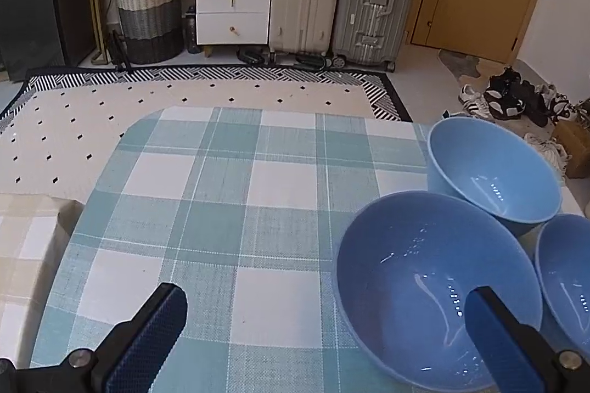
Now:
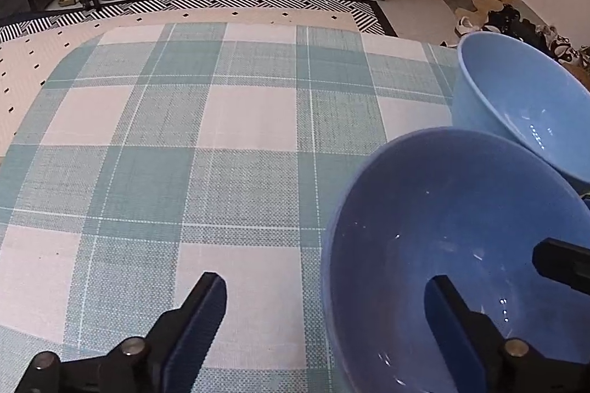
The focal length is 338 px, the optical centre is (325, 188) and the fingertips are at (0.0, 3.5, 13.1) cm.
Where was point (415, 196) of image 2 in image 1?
[391, 237]
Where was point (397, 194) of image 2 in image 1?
[377, 233]
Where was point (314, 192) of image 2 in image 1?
[328, 237]
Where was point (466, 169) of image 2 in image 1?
[424, 218]
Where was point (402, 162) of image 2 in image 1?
[380, 214]
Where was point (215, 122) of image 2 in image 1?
[259, 187]
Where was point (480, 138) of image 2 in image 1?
[436, 198]
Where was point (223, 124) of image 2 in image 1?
[265, 189]
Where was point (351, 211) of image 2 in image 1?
[347, 247]
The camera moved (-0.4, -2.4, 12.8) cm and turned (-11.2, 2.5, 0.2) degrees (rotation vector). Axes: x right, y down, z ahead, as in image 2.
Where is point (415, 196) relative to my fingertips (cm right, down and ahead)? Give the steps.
Same point in image 1: (391, 237)
Lens distortion: small
With the camera's turn undone = (391, 237) rotated by (11.2, -2.5, -0.2) degrees = (375, 170)
Shift in x = 375 - 415 = -40 px
Pixels from centre = 375 - 325 = 50 px
Depth = (focal length * move right - pixels from centre * move ahead) / shift = (338 * (-0.4) - 50 * 12.8) / (-40) = (-135.2 - 640) / (-40) = -775.2 / (-40) = 19.4 cm
Right of the camera = (x - centre x) * depth / focal length = (415 - 325) * 19.4 / 338 = 5.2 cm
Down from the camera = (y - centre y) * depth / focal length = (196 - 188) * 19.4 / 338 = 0.5 cm
Offset = (right, down, depth) - fingertips = (5.2, 0.5, 19.4) - (0.0, 3.5, 13.1) = (5.2, -3.0, 6.3) cm
Between the fingers? no
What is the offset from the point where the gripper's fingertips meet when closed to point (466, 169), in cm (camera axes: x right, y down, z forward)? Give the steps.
Same point in image 1: (424, 218)
Lens distortion: small
With the camera's turn undone = (424, 218) rotated by (11.2, -2.5, -0.2) degrees = (408, 151)
Shift in x = 408 - 466 = -58 px
Pixels from centre = 408 - 325 = 83 px
Depth = (focal length * move right - pixels from centre * move ahead) / shift = (338 * (-0.4) - 83 * 12.8) / (-58) = (-135.2 - 1062.4) / (-58) = -1197.6 / (-58) = 20.6 cm
Right of the camera ~ 9.3 cm
Down from the camera ~ -1.2 cm
Offset = (right, down, depth) - fingertips = (9.3, -1.2, 20.6) - (0.0, 3.5, 13.1) = (9.3, -4.7, 7.5) cm
Between the fingers? no
